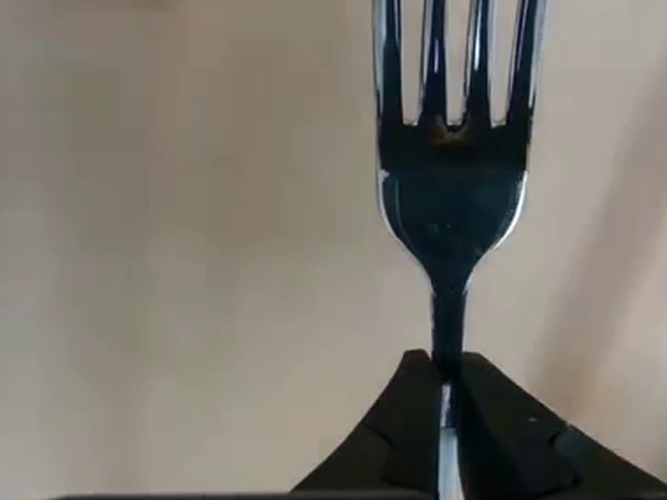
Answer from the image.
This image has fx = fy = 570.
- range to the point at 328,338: 13cm
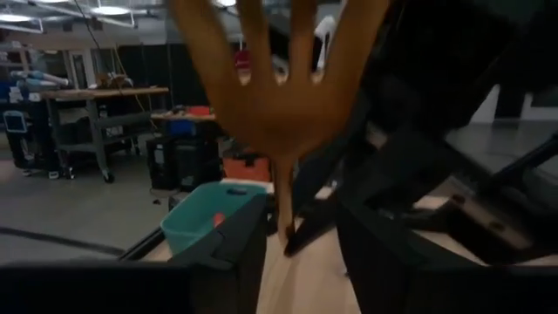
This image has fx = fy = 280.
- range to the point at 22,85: 322cm
